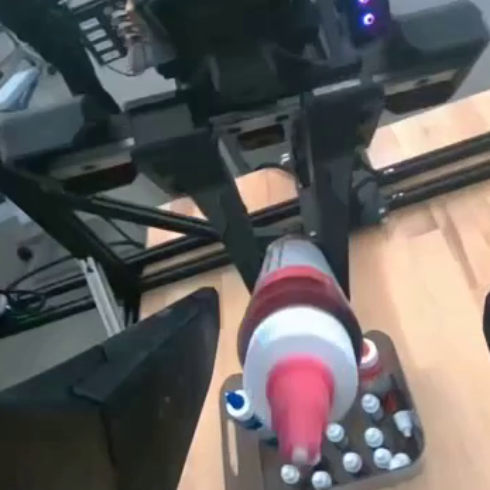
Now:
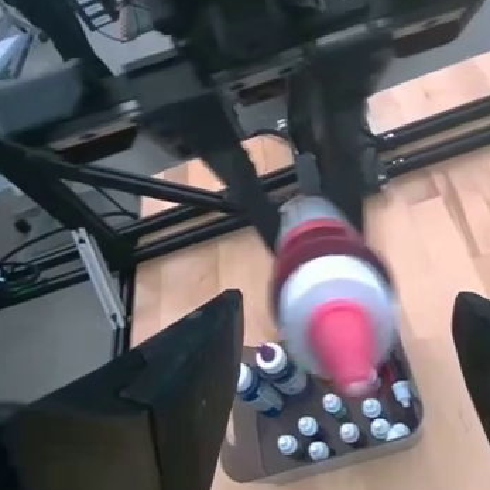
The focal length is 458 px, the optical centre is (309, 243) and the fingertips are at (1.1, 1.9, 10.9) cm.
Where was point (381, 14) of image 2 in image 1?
[375, 71]
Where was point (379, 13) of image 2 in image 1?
[372, 69]
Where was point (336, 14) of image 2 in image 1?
[331, 68]
